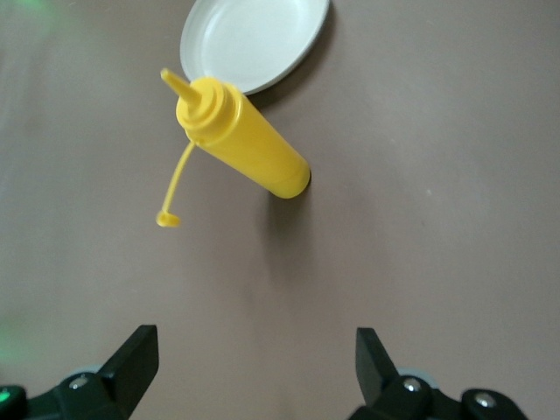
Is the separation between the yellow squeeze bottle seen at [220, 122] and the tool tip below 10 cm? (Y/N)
N
